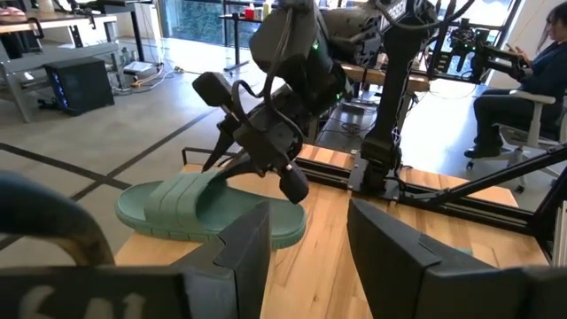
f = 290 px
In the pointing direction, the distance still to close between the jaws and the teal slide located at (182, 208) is 22.6 cm.
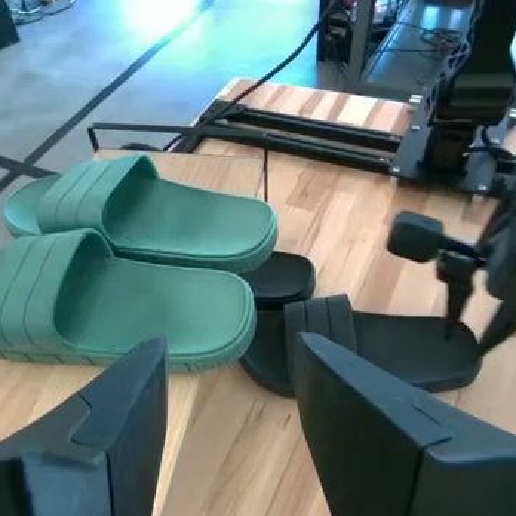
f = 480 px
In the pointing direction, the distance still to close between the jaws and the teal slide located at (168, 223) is 32.4 cm.
